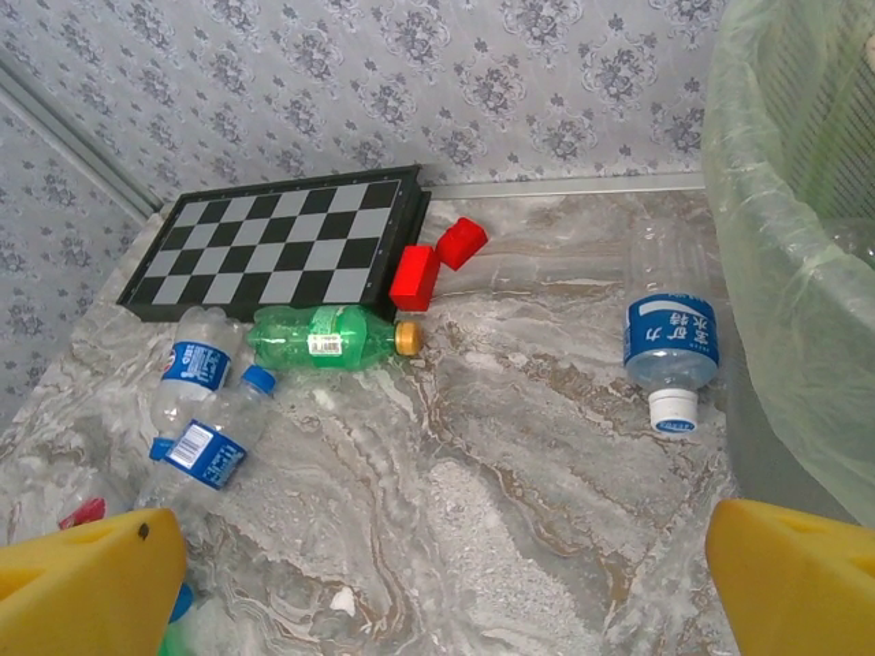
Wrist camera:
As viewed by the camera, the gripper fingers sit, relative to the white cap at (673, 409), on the left.
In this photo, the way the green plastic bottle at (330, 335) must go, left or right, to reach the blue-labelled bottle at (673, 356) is right.
